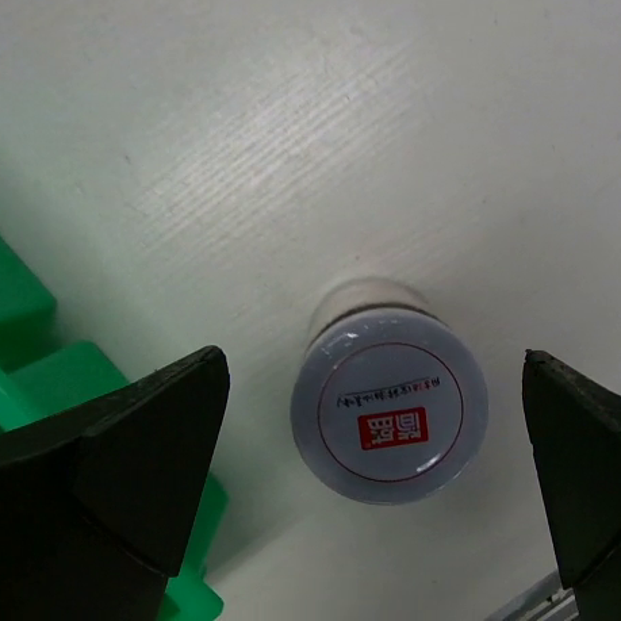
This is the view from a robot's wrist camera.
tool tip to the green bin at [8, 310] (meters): 0.15
